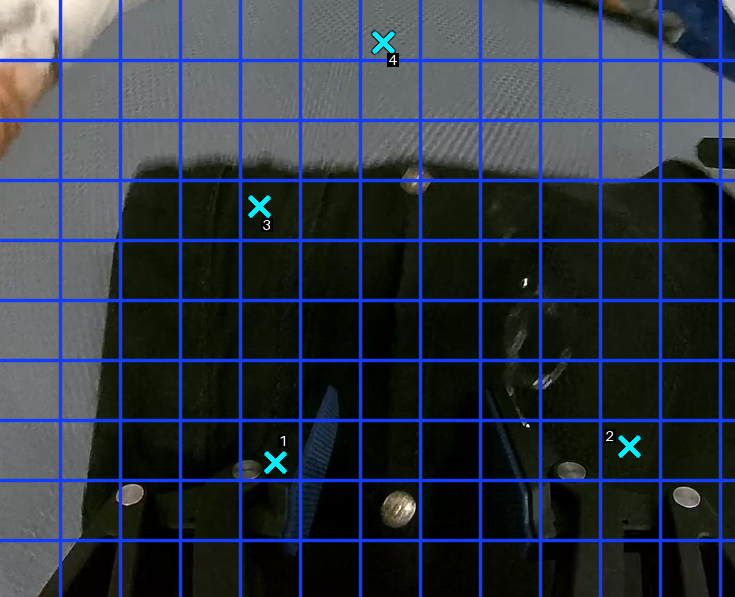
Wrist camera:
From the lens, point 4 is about 24.5 cm away.
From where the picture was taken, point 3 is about 14.0 cm away.
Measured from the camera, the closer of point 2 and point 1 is point 1.
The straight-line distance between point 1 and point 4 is 27.4 cm.
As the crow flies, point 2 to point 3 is 15.5 cm.
